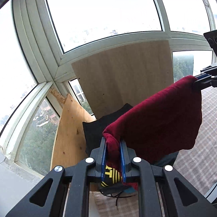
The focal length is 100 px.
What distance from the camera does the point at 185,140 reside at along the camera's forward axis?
13.4 centimetres

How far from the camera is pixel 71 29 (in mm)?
341

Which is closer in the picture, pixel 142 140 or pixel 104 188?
pixel 142 140

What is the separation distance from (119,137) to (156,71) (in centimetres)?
47.6

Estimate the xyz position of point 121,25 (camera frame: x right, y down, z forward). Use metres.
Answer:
(0.057, -0.413, 0.379)

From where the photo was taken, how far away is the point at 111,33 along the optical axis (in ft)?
1.280

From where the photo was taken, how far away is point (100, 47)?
1.242ft

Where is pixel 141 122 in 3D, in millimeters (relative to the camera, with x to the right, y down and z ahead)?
(43, 18, 128)

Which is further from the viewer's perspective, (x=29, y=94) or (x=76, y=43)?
(x=76, y=43)

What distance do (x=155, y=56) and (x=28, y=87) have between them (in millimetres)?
578

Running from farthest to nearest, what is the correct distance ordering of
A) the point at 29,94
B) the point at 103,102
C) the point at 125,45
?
the point at 103,102
the point at 125,45
the point at 29,94

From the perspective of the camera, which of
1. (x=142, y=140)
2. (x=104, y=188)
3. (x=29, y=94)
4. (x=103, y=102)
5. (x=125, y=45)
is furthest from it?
(x=103, y=102)

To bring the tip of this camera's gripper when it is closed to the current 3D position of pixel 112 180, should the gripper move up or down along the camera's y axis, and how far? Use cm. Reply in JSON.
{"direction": "down", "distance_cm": 12.0}

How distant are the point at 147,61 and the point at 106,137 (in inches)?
17.51

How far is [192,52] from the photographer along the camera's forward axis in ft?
1.806

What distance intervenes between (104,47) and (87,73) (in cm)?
13.7

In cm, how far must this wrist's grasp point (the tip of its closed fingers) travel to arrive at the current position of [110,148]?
3.2

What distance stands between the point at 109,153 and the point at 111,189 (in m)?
0.183

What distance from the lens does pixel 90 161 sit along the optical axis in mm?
72

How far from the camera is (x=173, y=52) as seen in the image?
52.8cm

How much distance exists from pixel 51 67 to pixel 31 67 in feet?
0.328

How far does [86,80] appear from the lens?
1.338 feet

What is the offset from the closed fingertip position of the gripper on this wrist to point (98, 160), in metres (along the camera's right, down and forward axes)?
(-0.015, 0.001, -0.055)

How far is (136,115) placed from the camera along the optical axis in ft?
0.409

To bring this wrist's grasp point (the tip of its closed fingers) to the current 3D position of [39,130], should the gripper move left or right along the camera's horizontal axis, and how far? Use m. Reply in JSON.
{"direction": "left", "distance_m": 0.255}

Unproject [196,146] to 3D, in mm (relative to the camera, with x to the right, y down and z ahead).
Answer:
(379, 161, 294)

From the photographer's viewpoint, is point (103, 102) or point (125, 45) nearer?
point (125, 45)
